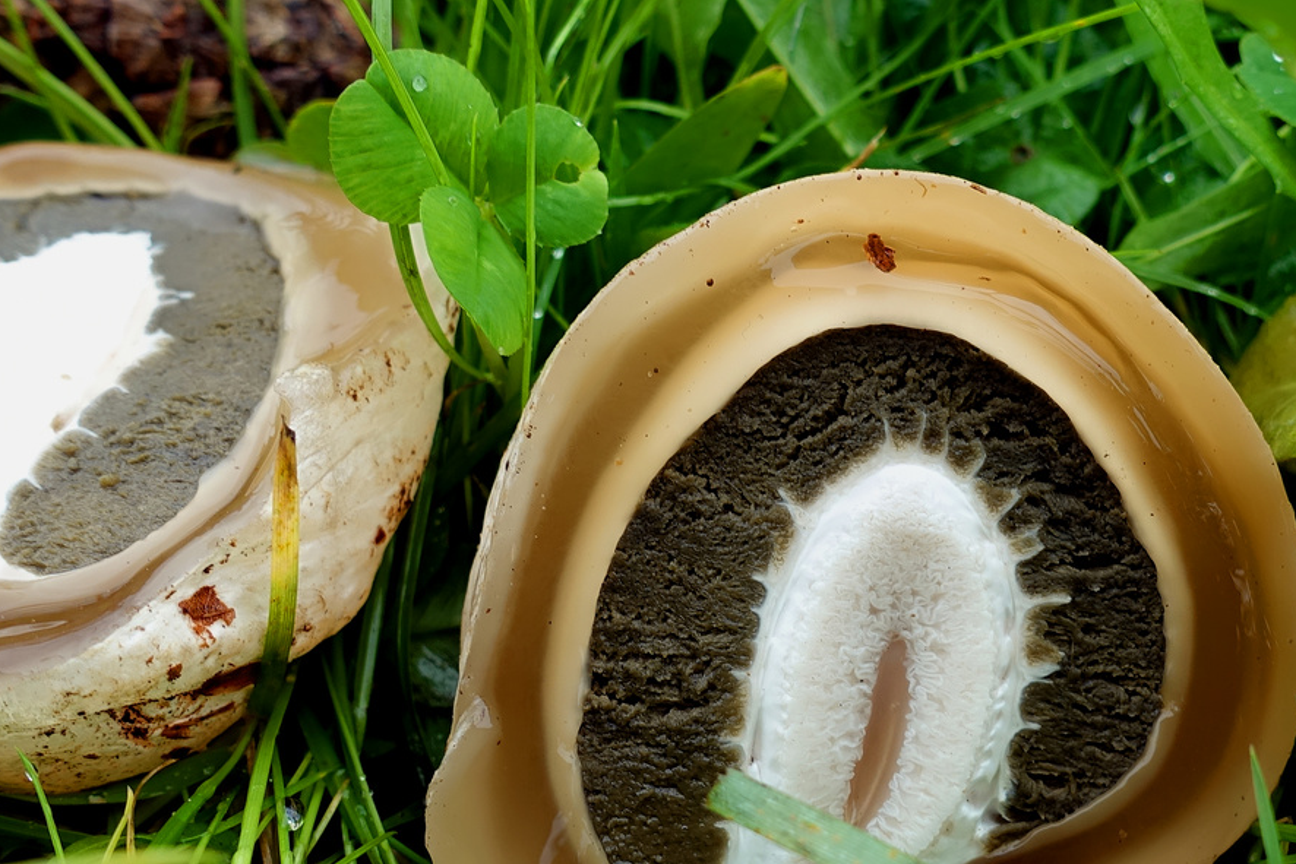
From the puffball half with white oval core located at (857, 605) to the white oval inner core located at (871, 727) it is 8 millimetres.
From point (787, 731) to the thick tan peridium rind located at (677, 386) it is 21 millimetres.
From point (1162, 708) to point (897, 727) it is 15 millimetres.
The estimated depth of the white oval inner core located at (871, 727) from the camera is 93 millimetres.
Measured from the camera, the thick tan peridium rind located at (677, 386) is 87 millimetres away.
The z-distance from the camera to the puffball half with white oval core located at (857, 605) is 90 millimetres.
